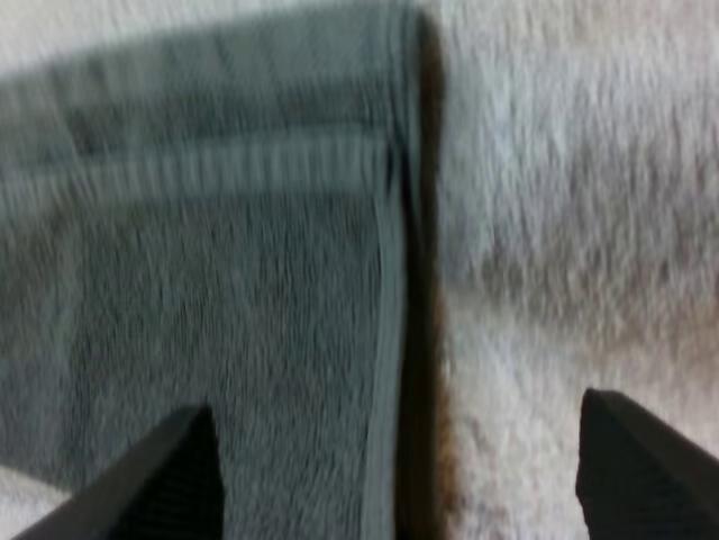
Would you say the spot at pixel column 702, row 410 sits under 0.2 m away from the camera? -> yes
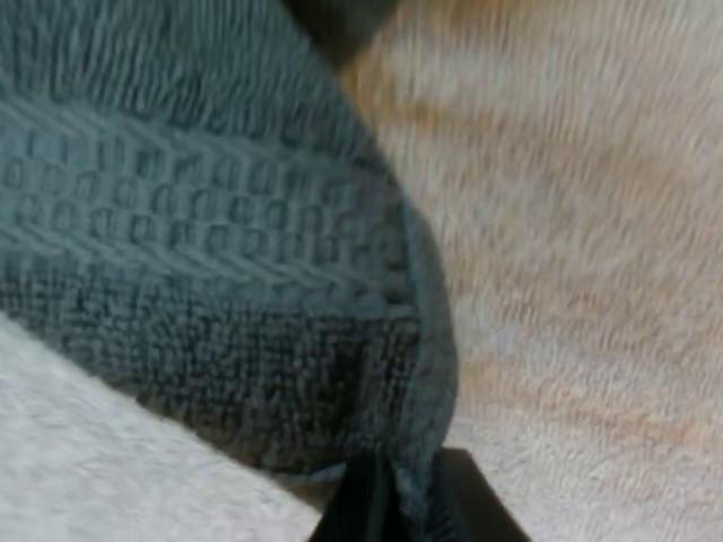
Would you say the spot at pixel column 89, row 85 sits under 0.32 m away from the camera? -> yes
